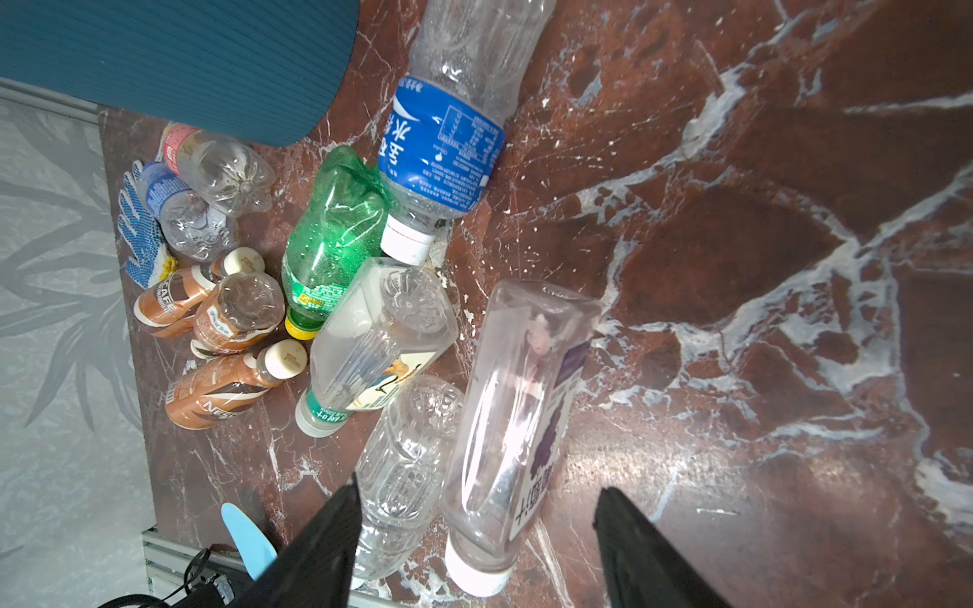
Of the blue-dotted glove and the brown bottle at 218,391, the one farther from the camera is the blue-dotted glove.
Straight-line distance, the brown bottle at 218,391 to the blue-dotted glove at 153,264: 31.2 cm.
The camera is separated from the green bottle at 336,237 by 21.7 cm.
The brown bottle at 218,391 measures 5.2 cm across.
